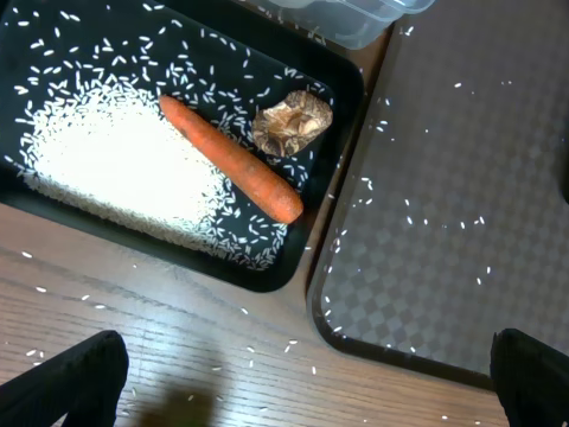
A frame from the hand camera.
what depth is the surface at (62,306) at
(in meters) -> 0.298 m.
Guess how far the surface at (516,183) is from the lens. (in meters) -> Depth: 0.350 m.
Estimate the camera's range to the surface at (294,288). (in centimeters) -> 32.3 cm.
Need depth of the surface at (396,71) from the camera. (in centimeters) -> Somewhere near 33.2 cm.
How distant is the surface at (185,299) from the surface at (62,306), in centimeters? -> 8.9 cm
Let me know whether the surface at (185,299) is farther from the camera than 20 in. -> No.
